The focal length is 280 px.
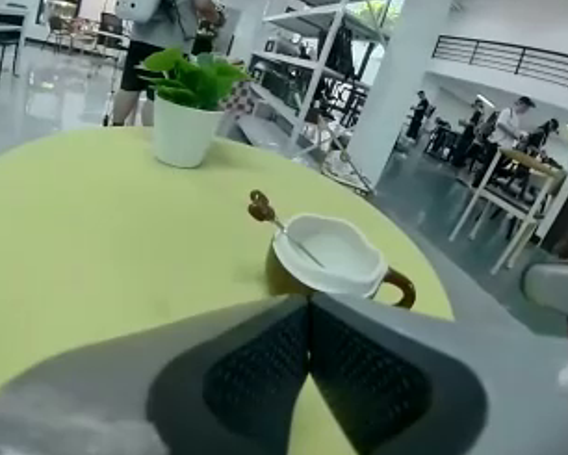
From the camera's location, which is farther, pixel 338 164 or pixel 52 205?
pixel 338 164

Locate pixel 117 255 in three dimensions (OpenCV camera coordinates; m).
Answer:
(-0.141, 0.029, 0.227)

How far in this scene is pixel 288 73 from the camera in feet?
7.20

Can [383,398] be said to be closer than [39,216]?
Yes

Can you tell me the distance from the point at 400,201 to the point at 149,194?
2062mm

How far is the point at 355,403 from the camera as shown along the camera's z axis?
93 millimetres

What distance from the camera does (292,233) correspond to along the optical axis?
25.0 cm

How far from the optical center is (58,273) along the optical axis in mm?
186

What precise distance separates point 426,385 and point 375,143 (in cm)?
187.4

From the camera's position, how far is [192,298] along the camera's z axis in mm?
224

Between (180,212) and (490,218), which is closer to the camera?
(180,212)

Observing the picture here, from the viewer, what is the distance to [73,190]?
26.5cm

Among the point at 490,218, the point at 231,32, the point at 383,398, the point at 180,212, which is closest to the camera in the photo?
the point at 383,398

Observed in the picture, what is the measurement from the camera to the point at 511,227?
2.03 m

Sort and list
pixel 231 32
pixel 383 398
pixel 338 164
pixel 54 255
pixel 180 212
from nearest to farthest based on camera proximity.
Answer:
pixel 383 398 < pixel 54 255 < pixel 180 212 < pixel 338 164 < pixel 231 32

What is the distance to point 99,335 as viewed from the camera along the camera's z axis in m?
0.17

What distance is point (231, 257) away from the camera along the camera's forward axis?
0.28 meters

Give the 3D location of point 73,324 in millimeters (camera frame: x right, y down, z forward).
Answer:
(-136, 70, 165)

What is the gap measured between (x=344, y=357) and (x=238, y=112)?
234.8 cm

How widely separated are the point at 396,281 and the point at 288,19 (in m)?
2.61

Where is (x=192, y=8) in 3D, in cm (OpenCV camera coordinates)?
(-57.1, -124.8, 126.9)

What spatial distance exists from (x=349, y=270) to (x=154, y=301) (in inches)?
6.18

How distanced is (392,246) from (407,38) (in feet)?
5.54
